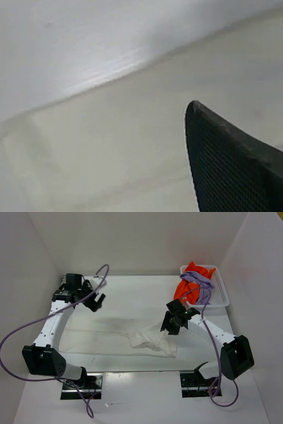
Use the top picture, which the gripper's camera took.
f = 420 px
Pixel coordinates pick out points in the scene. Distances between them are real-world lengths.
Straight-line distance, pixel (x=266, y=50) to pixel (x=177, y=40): three inches.
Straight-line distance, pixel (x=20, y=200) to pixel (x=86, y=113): four inches.
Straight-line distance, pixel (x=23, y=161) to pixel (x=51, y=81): three inches.
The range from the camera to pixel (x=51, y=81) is fifteen inches.
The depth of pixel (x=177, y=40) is fourteen inches.
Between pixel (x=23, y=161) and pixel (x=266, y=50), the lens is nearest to pixel (x=266, y=50).
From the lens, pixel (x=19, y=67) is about fifteen inches away.
